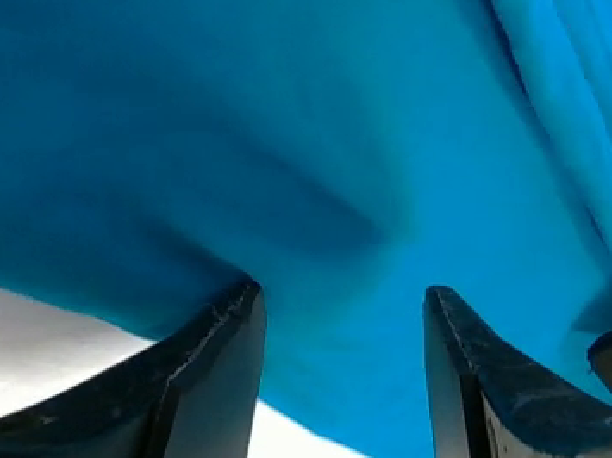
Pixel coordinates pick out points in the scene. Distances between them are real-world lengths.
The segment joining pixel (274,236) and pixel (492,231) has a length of 2.5 in.
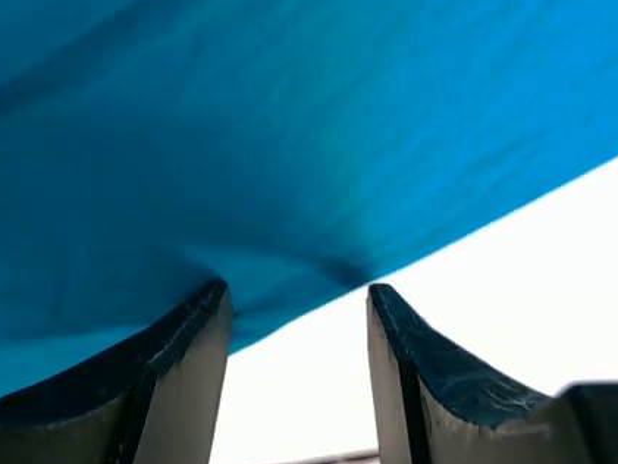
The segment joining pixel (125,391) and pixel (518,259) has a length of 5.6 in.
